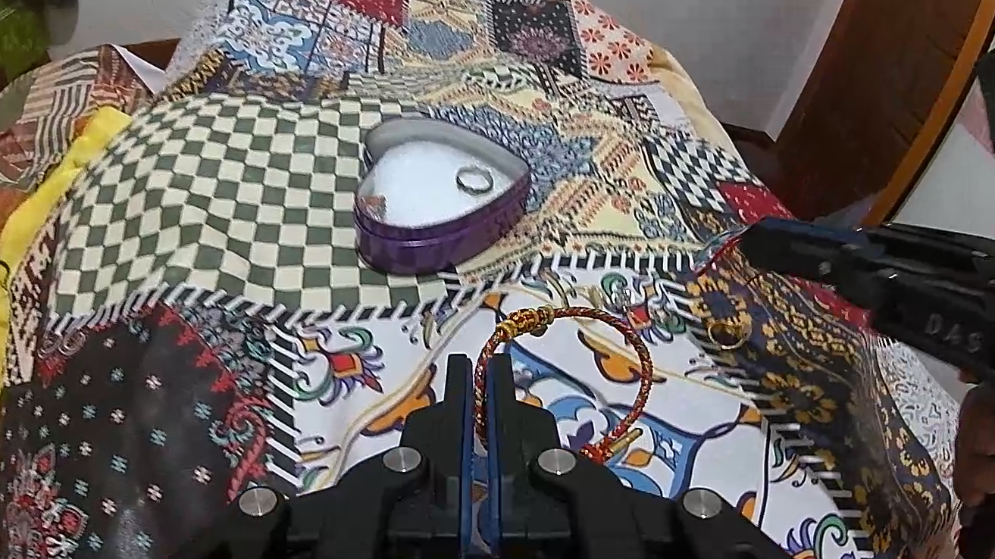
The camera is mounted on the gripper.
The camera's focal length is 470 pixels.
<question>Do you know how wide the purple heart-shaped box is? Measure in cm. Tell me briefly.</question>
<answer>9.3 cm, roughly.</answer>
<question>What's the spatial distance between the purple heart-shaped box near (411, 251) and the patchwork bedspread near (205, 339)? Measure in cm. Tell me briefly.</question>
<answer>About 10.9 cm, straight-line.</answer>
